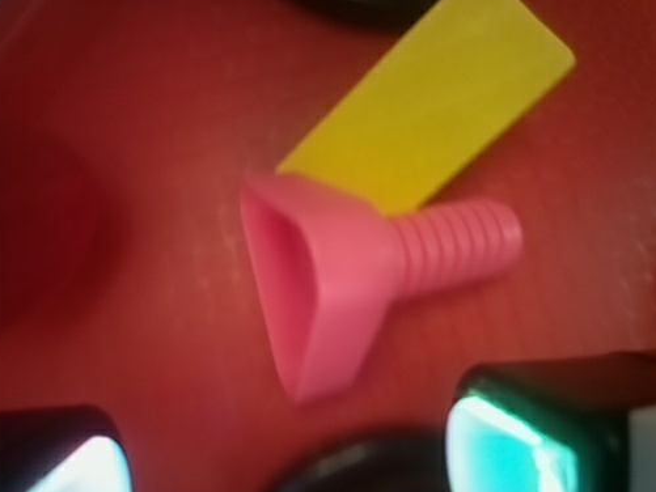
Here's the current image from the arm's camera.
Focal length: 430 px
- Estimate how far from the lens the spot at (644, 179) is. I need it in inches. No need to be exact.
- around 5 inches
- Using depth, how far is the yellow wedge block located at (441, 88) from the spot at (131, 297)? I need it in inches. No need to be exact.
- around 3 inches
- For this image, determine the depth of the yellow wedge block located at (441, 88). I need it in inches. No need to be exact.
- around 4 inches
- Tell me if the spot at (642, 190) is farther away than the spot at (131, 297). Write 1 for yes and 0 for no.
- 1
